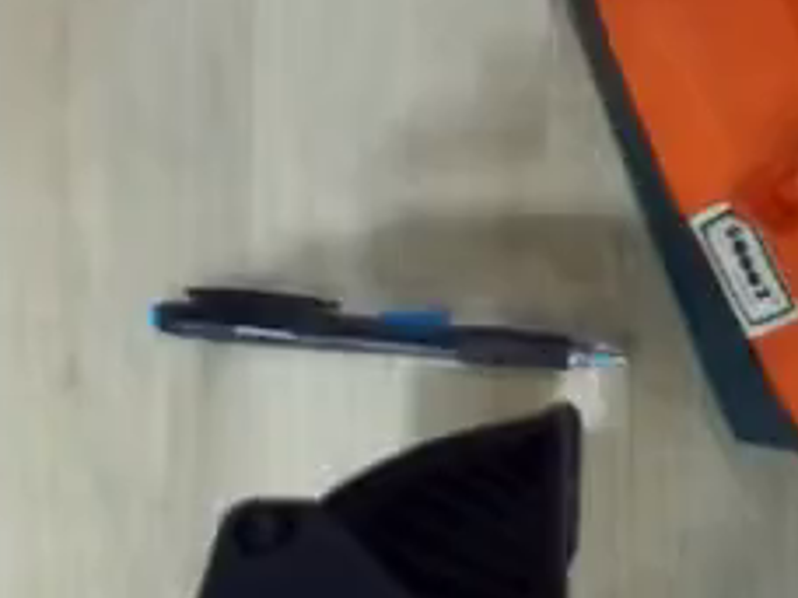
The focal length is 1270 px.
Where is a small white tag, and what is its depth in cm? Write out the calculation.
Position in the image: (740, 250)
Edge pixels: (714, 208), (776, 326)
Apparent size = √((776 - 714)² + (326 - 208)²) = 133 px
Actual size ≈ 3.6 cm
Depth = focal length · actual size / apparent size = 1270 · 3.6 / 133 = 34.4 cm
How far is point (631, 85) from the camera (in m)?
0.354
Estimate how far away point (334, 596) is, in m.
0.149
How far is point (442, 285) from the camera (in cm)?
39.5
